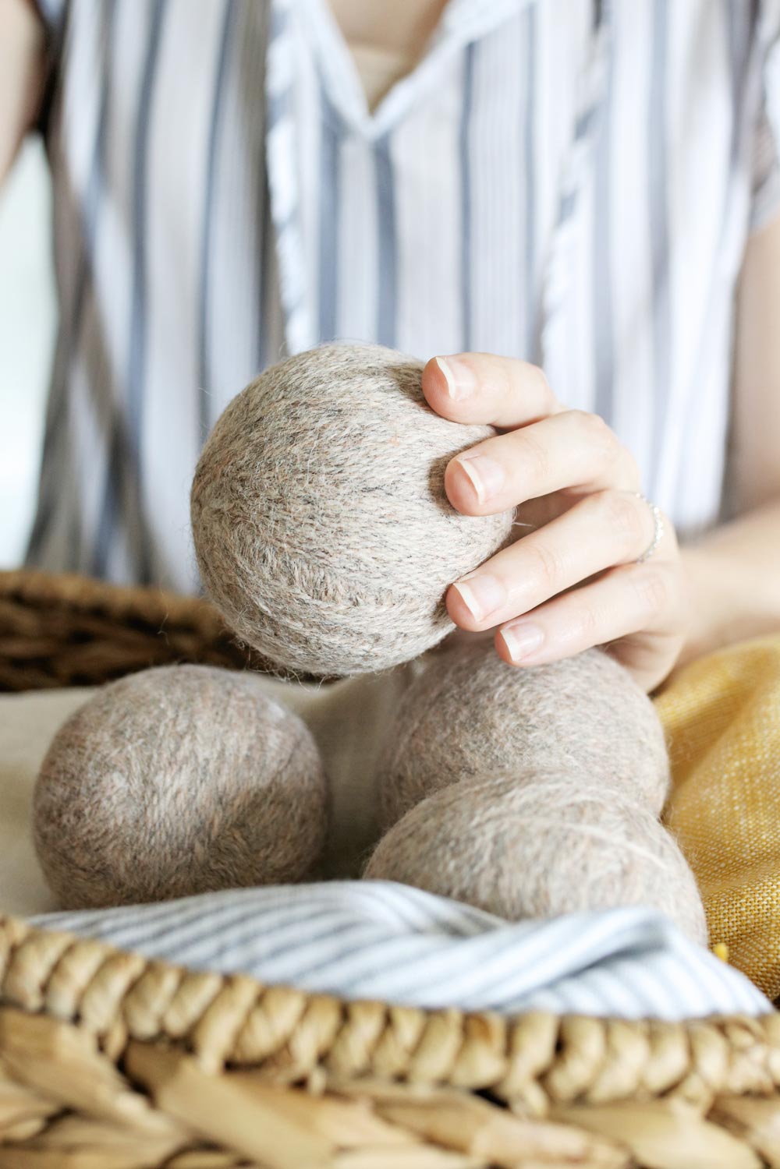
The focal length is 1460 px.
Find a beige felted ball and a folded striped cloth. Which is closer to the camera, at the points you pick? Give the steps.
Beige felted ball: at (539, 850), depth ≈ 31.0 cm
Folded striped cloth: at (431, 951), depth ≈ 27.8 cm
Compare the depths: 27.8 < 31.0
Closer to the camera: folded striped cloth
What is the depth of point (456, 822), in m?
0.318
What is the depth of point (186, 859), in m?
0.368
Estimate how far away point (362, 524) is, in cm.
33.7
